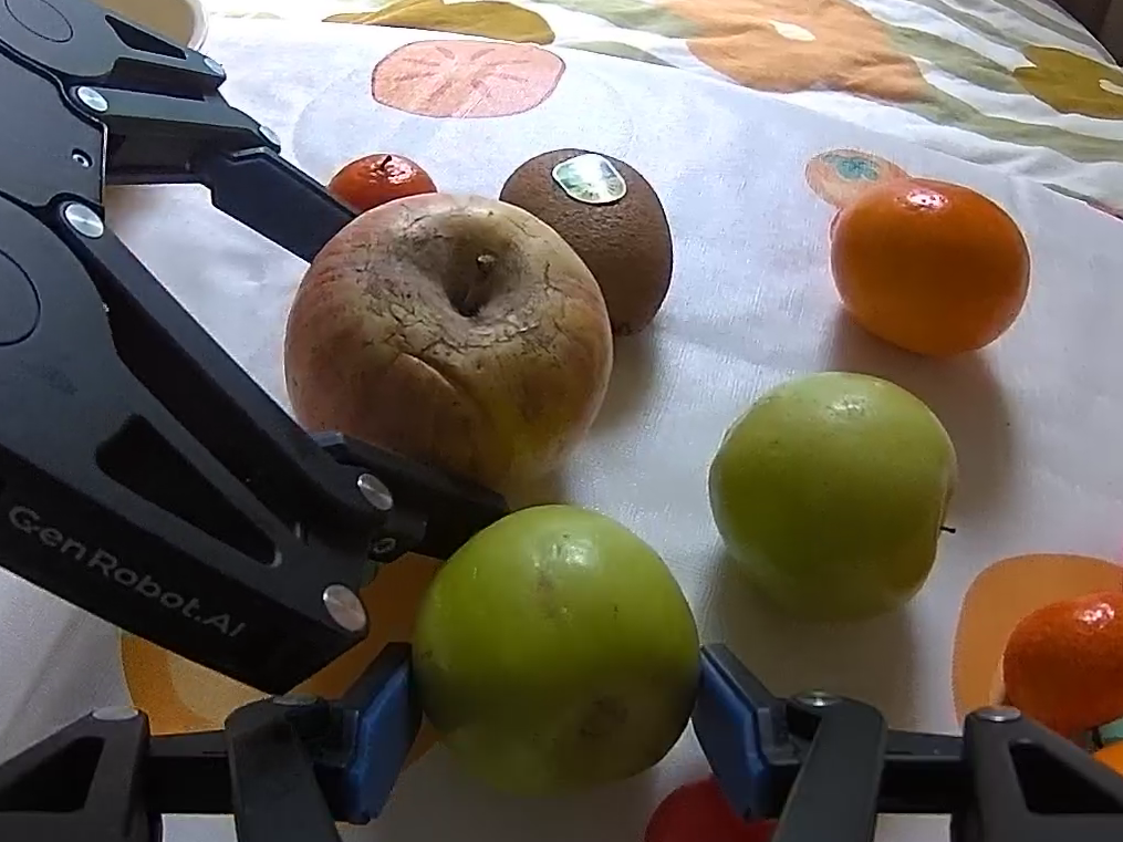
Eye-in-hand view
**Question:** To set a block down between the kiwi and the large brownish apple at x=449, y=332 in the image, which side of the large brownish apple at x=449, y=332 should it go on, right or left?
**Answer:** right

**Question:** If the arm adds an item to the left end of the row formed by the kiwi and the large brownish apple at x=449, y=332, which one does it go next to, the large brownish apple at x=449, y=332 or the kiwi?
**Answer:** the large brownish apple

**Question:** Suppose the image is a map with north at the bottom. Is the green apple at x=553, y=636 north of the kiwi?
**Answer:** yes

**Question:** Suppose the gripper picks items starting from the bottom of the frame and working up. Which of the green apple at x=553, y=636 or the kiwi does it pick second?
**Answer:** the kiwi

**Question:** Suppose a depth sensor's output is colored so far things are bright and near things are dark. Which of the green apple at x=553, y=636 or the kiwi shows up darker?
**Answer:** the green apple

